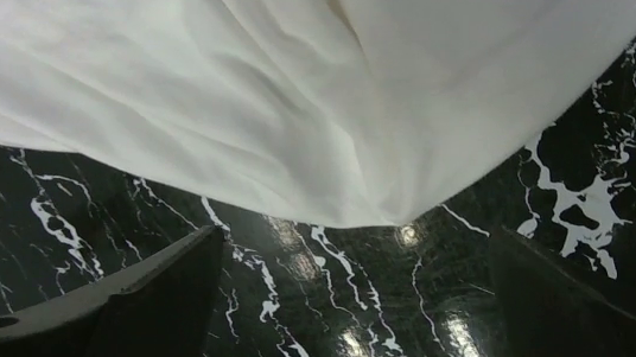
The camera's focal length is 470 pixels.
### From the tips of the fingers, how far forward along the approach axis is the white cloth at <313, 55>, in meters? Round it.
0.08 meters.

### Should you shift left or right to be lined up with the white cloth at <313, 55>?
Left.

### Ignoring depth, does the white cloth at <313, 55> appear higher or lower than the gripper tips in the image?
Higher.

